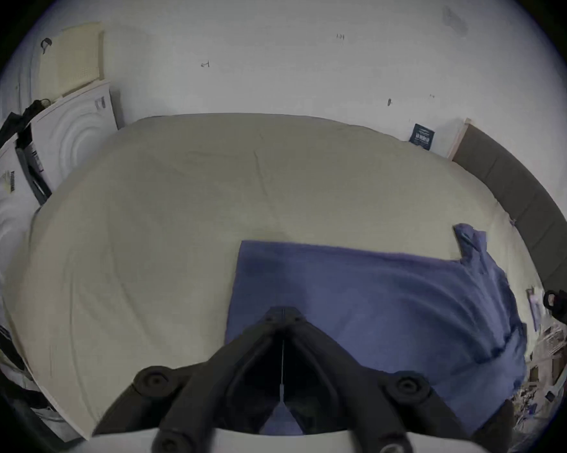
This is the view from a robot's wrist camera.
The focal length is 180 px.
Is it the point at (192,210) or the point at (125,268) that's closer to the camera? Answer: I'd say the point at (125,268).
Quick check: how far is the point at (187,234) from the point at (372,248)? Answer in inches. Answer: Somewhere around 10.4 inches.
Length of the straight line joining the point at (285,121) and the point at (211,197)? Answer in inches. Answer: ~21.7 inches
